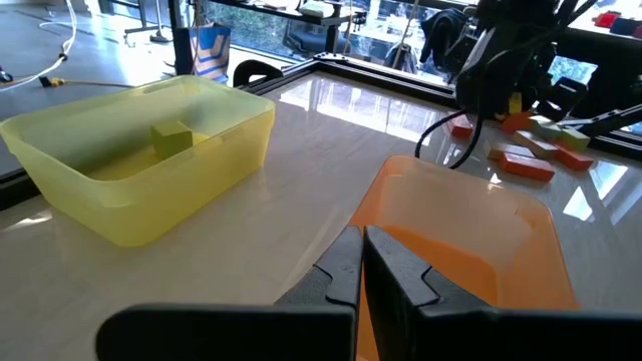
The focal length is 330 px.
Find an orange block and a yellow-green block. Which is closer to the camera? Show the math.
Orange block: pixel (534, 168), depth ≈ 41.2 cm
Yellow-green block: pixel (171, 133), depth ≈ 32.2 cm
Depths: 32.2 < 41.2
Closer: yellow-green block
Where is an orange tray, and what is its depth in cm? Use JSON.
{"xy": [475, 226], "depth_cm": 27.3}
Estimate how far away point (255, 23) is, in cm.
316.7
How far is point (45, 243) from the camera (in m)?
0.233
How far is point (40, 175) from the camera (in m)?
0.237
